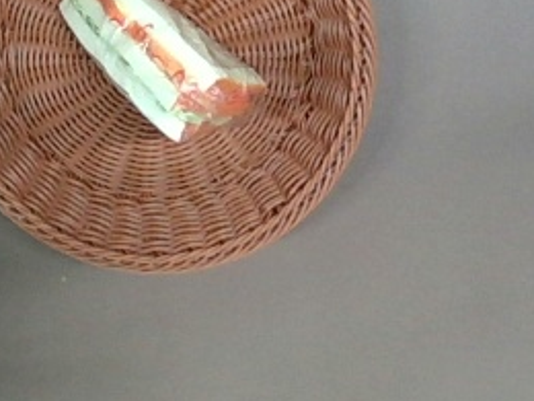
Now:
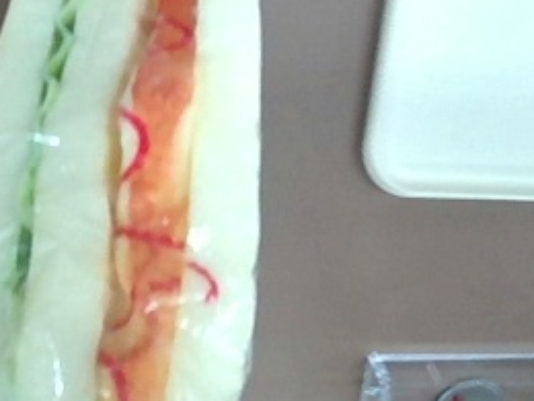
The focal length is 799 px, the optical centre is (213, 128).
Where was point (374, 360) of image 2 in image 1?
out of view
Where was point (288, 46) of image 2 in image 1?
out of view
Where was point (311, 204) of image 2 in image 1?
out of view
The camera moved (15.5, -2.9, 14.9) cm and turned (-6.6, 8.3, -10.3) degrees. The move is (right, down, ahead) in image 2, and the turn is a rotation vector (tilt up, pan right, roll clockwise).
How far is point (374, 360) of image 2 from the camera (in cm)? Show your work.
Same point in image 1: out of view, so can't triangulate
Estimated depth ≈ 53.9 cm
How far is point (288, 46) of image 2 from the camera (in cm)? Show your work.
Same point in image 1: out of view, so can't triangulate
Estimated depth ≈ 45.7 cm
